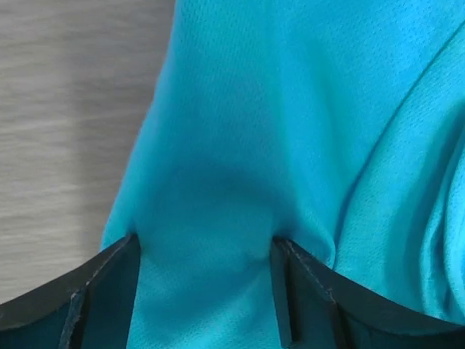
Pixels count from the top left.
Query: Compute the lateral displacement of the cloth at [341, 109] from the center of the fingertips. Report lengths in centimeters. A rough figure will do. Tell me briefly.
Result: 5 cm to the right to line up with the cloth at [341, 109].
Query: I'd like the distance from the camera to the cloth at [341, 109]. Report lengths in centimeters. A rough figure will do. Tell me briefly.
Result: 15 cm or so.
